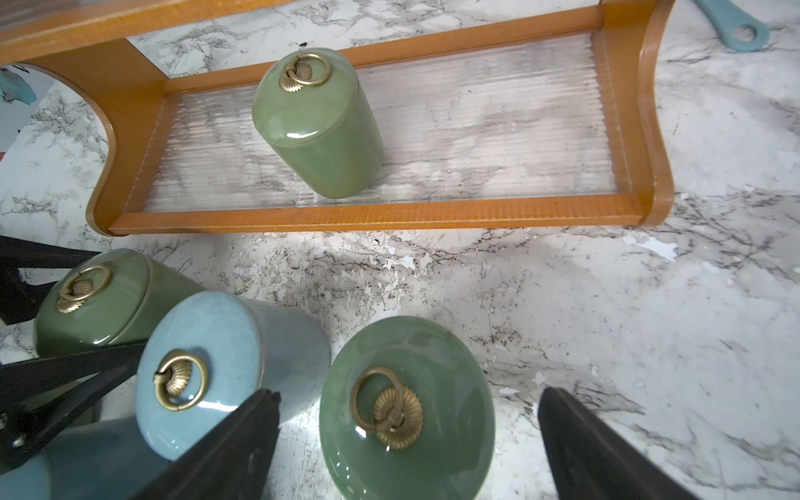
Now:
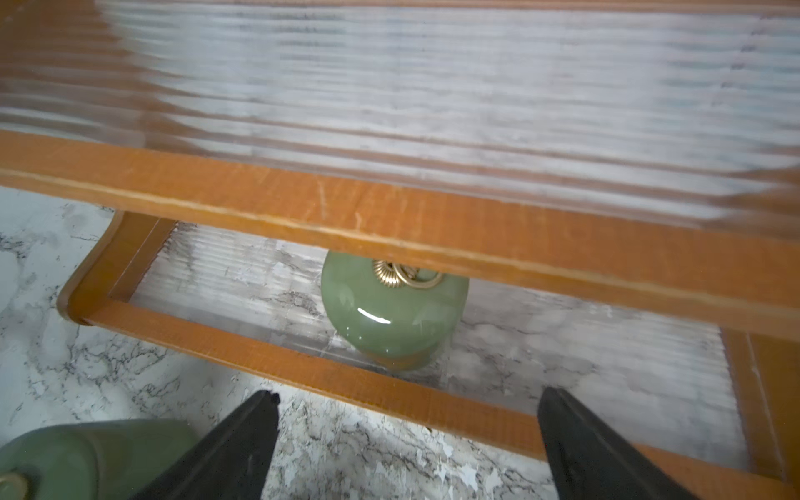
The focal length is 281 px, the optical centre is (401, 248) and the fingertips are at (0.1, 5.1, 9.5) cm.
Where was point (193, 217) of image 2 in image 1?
[128, 30]
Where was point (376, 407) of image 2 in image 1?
[328, 224]
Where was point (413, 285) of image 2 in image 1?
[311, 83]
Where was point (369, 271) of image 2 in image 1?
[279, 91]
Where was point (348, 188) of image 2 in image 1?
out of view
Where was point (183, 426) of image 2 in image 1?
[199, 286]
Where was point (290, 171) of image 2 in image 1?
out of view
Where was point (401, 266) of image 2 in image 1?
[295, 72]
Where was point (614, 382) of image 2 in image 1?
[516, 175]
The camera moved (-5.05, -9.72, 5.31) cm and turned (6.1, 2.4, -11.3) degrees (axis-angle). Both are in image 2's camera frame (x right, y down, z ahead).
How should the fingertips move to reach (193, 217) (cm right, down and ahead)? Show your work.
Same point in image 1: (128, 30)
Lens distortion: small, but non-square pixels can throw off triangulation
Depth ≈ 8.0 cm
Right of the camera = (x - centre x) × depth / focal length = (193 - 401) × 8.0 / 281 = -5.9 cm
Down from the camera = (y - centre y) × depth / focal length = (217 - 248) × 8.0 / 281 = -0.9 cm
From the fingertips = (right, down, depth) - fingertips = (-5.9, -0.9, 8.0) - (0.1, 5.1, 9.5) = (-6.0, -6.0, -1.5) cm
If I closed now, would that point be between the fingertips? no
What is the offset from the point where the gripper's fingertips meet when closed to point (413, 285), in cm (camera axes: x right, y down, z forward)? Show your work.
Same point in image 1: (311, 83)
Lens distortion: small, but non-square pixels can throw off triangulation
Depth ≈ 12.0 cm
Right of the camera = (x - centre x) × depth / focal length = (413 - 401) × 12.0 / 281 = 0.5 cm
Down from the camera = (y - centre y) × depth / focal length = (285 - 248) × 12.0 / 281 = 1.6 cm
From the fingertips = (right, down, depth) - fingertips = (0.5, 1.6, 12.0) - (0.1, 5.1, 9.5) = (0.4, -3.5, 2.5) cm
If I closed now, would that point be between the fingertips? no
